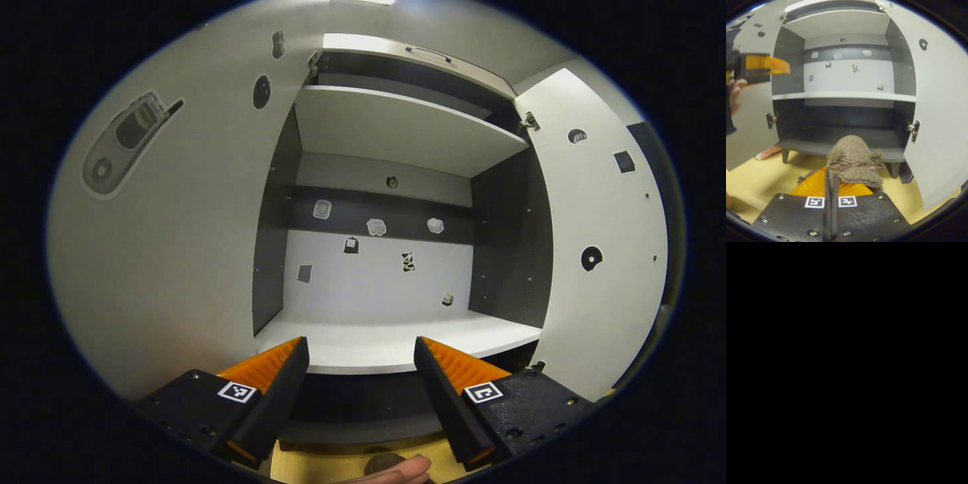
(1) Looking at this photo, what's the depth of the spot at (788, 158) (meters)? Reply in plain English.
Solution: In camera coordinates, the spot at (788, 158) has a depth of 0.426 meters.
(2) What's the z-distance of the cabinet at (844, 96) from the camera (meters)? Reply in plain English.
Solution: The cabinet at (844, 96) has a depth from the camera of 0.291 meters.
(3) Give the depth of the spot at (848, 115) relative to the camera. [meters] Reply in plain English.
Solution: The distance from the camera to the spot at (848, 115) comes out to 0.577 meters.
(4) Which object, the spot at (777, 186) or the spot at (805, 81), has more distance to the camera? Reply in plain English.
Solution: Between the spot at (805, 81) and the spot at (777, 186), the one that lies farther from the camera is the spot at (805, 81).
